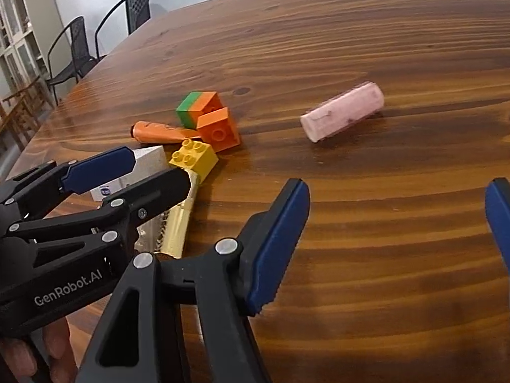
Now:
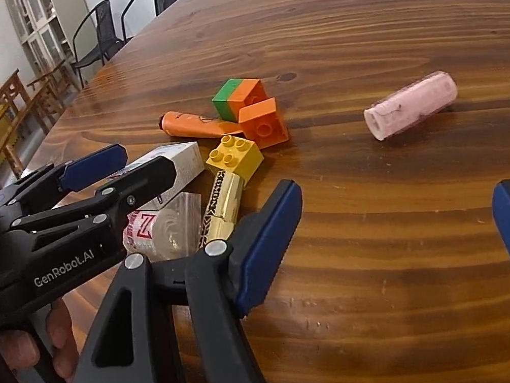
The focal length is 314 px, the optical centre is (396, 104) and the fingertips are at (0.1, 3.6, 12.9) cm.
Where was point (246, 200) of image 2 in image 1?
[202, 194]
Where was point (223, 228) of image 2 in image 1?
[181, 219]
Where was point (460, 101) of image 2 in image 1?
[388, 108]
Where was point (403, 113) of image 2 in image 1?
[333, 118]
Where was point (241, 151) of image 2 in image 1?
[198, 152]
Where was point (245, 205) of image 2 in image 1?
[201, 198]
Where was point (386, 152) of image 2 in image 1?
[320, 153]
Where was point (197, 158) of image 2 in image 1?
[162, 159]
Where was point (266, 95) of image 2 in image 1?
[222, 105]
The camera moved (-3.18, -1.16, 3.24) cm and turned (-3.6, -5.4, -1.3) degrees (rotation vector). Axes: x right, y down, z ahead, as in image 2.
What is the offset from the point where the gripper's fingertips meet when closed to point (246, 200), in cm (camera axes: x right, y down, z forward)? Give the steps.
Match in image 1: (202, 194)
Lens distortion: too large to triangulate
Depth ≈ 19.5 cm
Right of the camera ≈ -10.5 cm
Down from the camera ≈ 6.7 cm
Offset = (right, down, depth) - fingertips = (-10.5, 6.7, 19.5) - (0.1, 3.6, 12.9) = (-10.6, 3.1, 6.6) cm
Would the fingertips close on that exact spot? no
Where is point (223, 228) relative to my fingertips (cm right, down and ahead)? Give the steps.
Match in image 1: (181, 219)
Lens distortion: too large to triangulate
Depth ≈ 15.7 cm
Right of the camera ≈ -10.4 cm
Down from the camera ≈ 7.5 cm
Offset = (right, down, depth) - fingertips = (-10.4, 7.5, 15.7) - (0.1, 3.6, 12.9) = (-10.5, 3.9, 2.8) cm
Would the fingertips close on that exact spot? no
